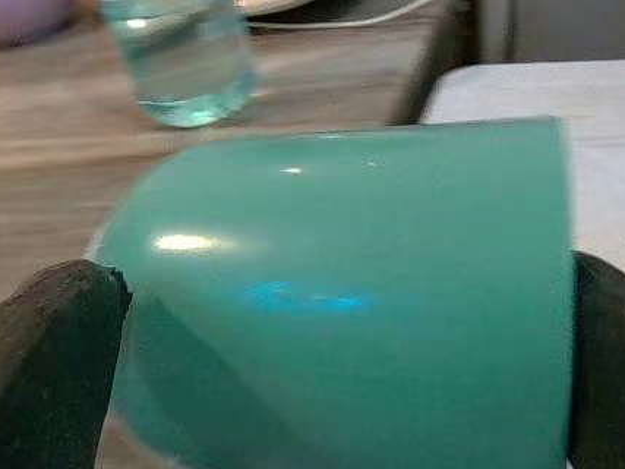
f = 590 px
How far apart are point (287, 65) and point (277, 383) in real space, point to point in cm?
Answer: roughly 31.5 centimetres
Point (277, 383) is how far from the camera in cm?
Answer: roughly 9.6 centimetres
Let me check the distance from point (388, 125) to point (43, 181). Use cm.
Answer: roughly 18.1 centimetres
